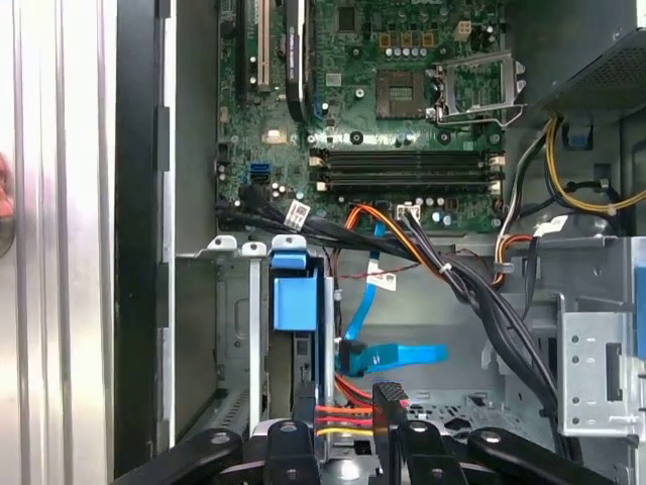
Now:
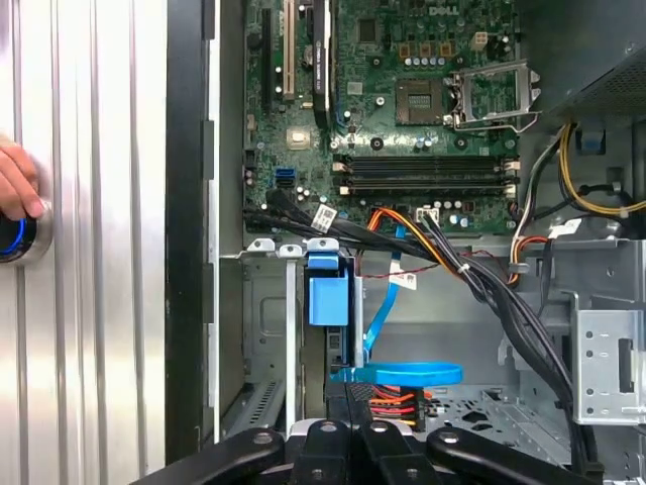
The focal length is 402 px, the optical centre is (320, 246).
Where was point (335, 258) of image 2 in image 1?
[302, 256]
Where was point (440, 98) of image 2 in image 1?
[422, 90]
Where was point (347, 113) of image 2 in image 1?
[325, 105]
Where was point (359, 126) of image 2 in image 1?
[338, 120]
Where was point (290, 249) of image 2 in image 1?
[253, 247]
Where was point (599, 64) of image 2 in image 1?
[585, 52]
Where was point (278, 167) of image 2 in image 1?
[252, 162]
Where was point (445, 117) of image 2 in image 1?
[428, 110]
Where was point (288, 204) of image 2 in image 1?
[260, 201]
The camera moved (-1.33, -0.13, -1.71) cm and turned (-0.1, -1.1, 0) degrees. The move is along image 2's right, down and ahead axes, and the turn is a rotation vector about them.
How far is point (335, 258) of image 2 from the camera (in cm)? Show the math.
In image 1: (302, 256)
Lens distortion: small
Corrected for the turn = (302, 256) rotated by (0.1, 1.1, 0) degrees = (310, 255)
Parallax in x = 310 − 335 = -25 px
Pixels from centre = 310 − 320 = -10 px
Depth = (focal length × move right − pixels from centre × move ahead) / parallax = (402 × (-1.33) − (-10) × (-1.71)) / (-25) = (-534.66 − 17.1) / (-25) = -551.76 / (-25) = 22.1 cm
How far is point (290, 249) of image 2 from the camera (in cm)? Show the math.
In image 1: (253, 247)
Lens distortion: small
Corrected for the turn = (253, 247) rotated by (0.1, 1.1, 0) degrees = (261, 246)
Parallax in x = 261 − 290 = -29 px
Pixels from centre = 261 − 320 = -59 px
Depth = (focal length × move right − pixels from centre × move ahead) / parallax = (402 × (-1.33) − (-59) × (-1.71)) / (-29) = (-534.66 − 100.89) / (-29) = -635.55 / (-29) = 21.9 cm
